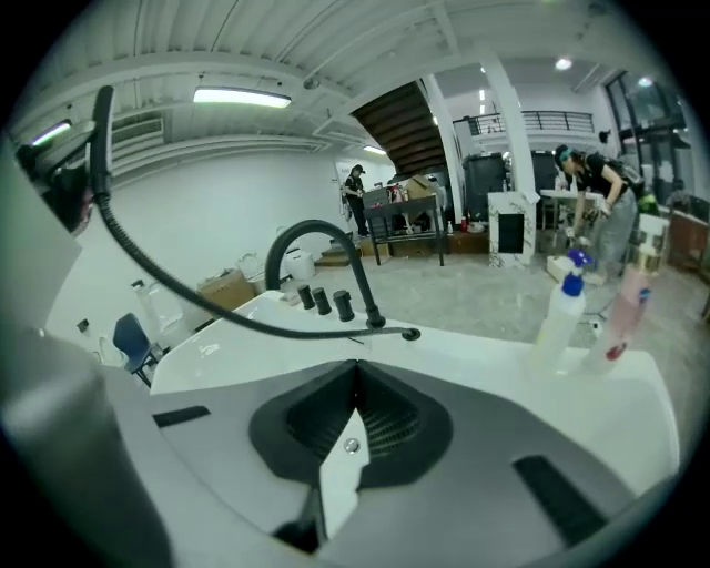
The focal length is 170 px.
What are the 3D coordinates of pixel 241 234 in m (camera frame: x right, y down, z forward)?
(-1.861, -0.761, 2.348)

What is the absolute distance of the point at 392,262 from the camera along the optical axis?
2.518 m

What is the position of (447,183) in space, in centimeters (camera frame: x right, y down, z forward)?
(161.2, -173.6, 250.3)

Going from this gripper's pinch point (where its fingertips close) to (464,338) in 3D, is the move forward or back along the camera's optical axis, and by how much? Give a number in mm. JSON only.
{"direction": "forward", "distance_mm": 188}

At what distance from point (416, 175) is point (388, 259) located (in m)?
1.355

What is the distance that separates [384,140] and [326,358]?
4003 millimetres

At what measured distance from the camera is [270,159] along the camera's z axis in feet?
8.328

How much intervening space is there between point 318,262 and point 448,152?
290.3 cm

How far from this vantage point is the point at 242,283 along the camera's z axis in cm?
175.7

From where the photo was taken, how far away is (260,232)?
258.9 centimetres

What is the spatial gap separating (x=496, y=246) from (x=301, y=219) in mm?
3269

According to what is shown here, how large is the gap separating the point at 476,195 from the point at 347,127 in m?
2.965

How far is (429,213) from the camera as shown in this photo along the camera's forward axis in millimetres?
2360

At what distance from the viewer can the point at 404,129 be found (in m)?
2.499

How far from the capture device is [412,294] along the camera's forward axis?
1.580m

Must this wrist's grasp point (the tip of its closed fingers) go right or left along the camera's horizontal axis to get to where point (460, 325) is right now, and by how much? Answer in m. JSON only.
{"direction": "right", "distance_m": 0.740}

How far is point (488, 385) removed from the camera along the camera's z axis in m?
0.229

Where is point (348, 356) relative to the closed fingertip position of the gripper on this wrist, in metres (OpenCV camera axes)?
(-0.015, 0.170, 0.367)

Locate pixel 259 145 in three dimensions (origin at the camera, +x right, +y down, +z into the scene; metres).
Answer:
(-1.679, -2.344, 2.175)

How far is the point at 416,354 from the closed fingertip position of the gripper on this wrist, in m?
0.267

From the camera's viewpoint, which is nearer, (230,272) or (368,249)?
(230,272)

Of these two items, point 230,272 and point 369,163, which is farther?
point 369,163

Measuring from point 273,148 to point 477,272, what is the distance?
373.7 cm

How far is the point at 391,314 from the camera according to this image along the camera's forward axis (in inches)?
54.70

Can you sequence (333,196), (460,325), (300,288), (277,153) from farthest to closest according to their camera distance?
(333,196) > (277,153) > (460,325) > (300,288)

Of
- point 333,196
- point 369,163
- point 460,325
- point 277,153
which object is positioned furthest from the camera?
point 369,163

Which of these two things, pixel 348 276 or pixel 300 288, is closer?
pixel 300 288
